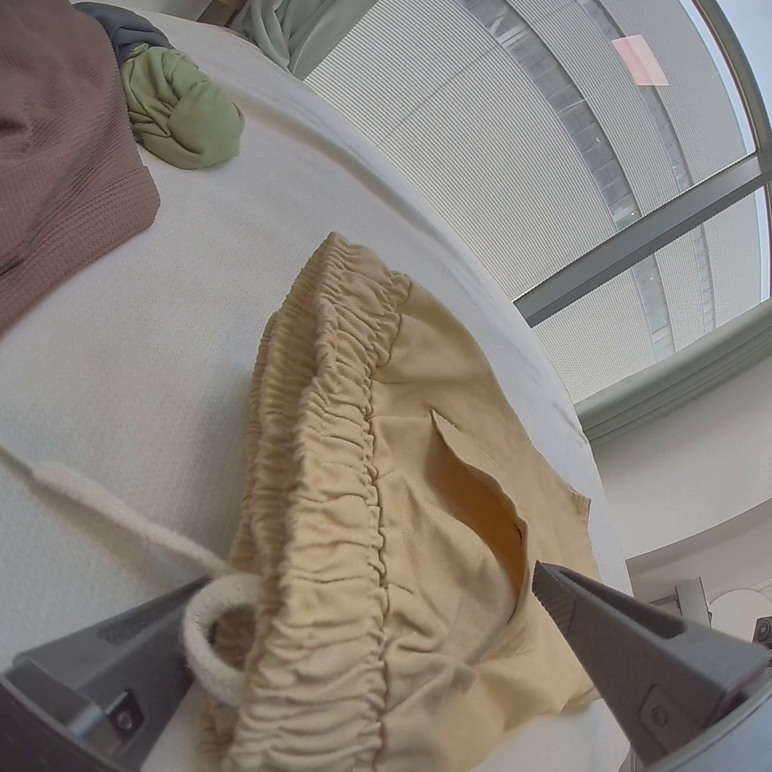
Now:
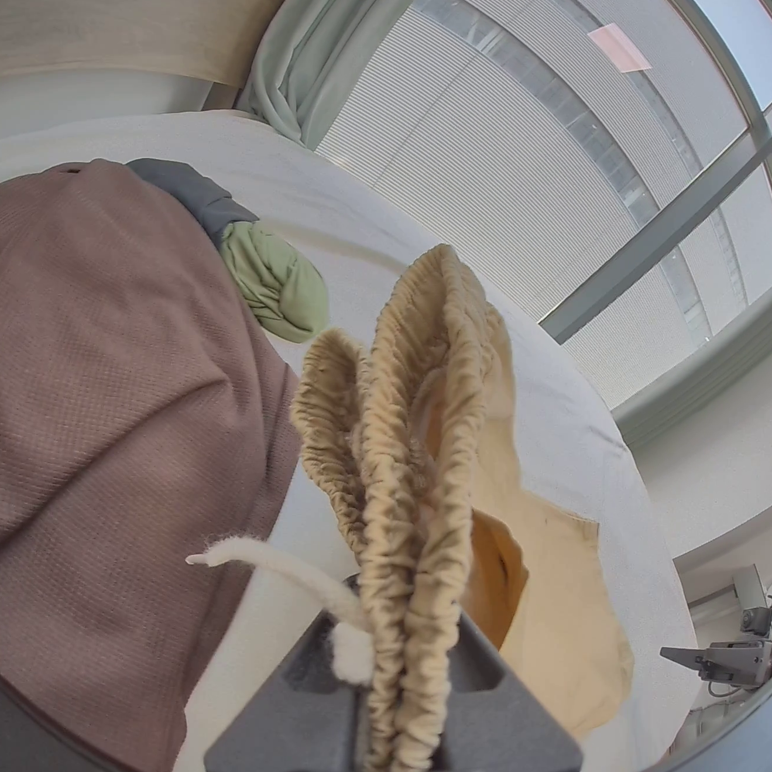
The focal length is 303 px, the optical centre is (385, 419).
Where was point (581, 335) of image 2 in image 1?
[547, 324]
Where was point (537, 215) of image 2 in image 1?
[527, 188]
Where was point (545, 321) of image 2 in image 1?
[518, 302]
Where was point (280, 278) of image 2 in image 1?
[178, 91]
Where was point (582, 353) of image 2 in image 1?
[546, 341]
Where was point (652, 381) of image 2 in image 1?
[617, 382]
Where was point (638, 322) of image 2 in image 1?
[613, 318]
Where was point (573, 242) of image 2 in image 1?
[560, 224]
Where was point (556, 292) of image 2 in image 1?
[534, 273]
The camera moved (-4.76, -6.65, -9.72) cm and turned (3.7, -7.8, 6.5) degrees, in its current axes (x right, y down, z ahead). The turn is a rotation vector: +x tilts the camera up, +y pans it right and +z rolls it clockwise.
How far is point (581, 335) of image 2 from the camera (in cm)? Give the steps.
In image 1: (547, 324)
Lens distortion: too large to triangulate
Estimated depth: about 130.8 cm
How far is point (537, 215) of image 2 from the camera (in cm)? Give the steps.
In image 1: (527, 188)
Lens distortion: too large to triangulate
Estimated depth: about 101.6 cm
